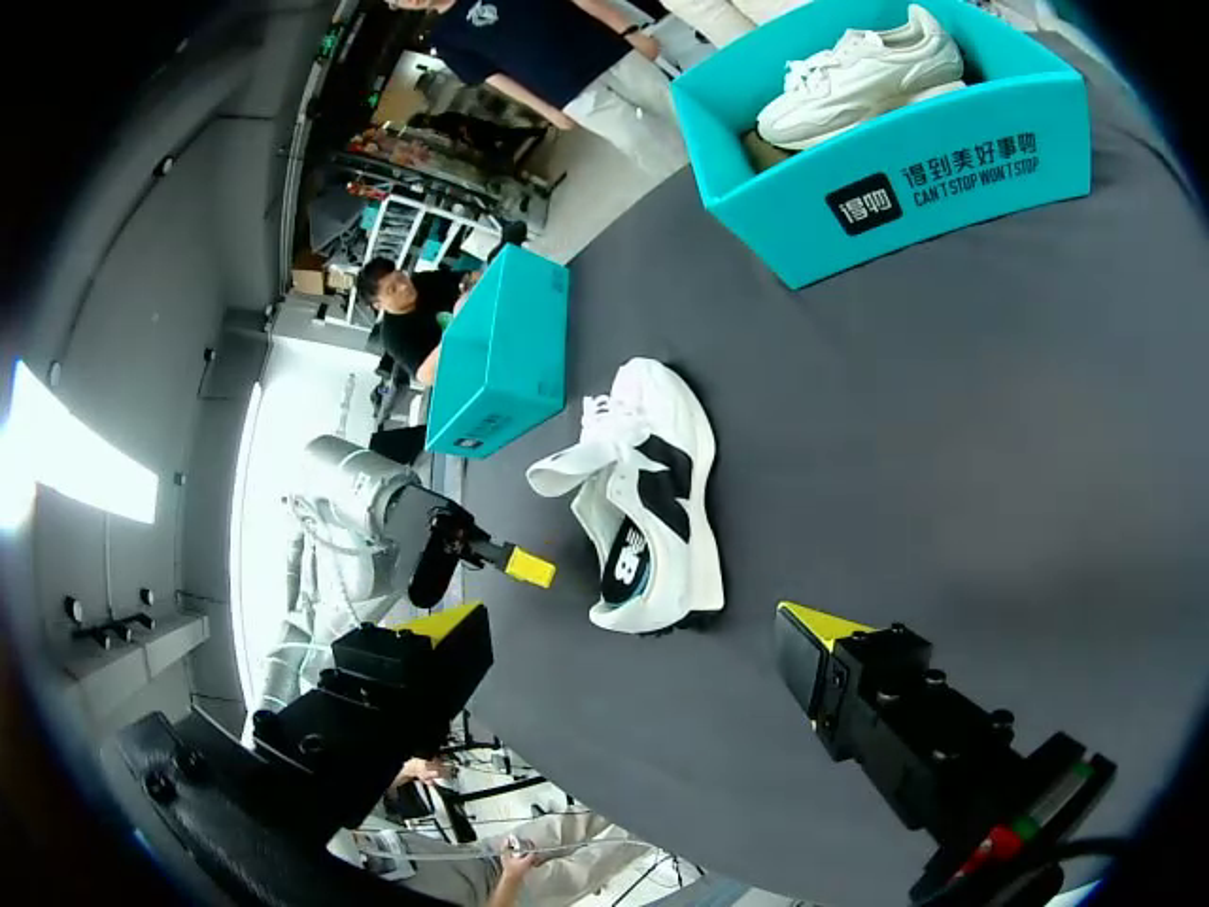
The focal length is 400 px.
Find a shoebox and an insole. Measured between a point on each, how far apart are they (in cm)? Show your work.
Shoebox: pixel (875, 171), depth ≈ 18.6 cm
Insole: pixel (628, 567), depth ≈ 34.8 cm
Gap across the image ≈ 35.2 cm
Depth gap = 34.8 − 18.6 = 16.2 cm
Distance = √(gap across the image² + depth gap²) = √(35.2² + 16.2²) = 38.7 cm
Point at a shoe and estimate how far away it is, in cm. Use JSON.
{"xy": [639, 463], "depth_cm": 35.9}
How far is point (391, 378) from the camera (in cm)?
320.6
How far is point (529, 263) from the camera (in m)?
0.633
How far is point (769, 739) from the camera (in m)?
0.291
